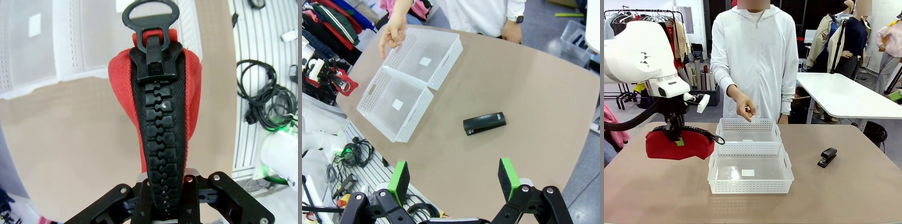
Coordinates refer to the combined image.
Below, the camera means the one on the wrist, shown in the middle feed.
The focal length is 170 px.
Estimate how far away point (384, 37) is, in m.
0.514
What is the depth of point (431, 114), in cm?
57.3
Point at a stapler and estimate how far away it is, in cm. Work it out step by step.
Location: (484, 123)
Opposite edges: (464, 128), (504, 117)
Span in pixels = √((504 - 464)² + (128 - 117)²) = 41 px
Real span ≈ 11.4 cm
Distance from the camera = focal length × real span / span in pixels = 170 × 11.4 / 41 = 47.3 cm
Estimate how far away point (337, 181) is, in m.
0.852
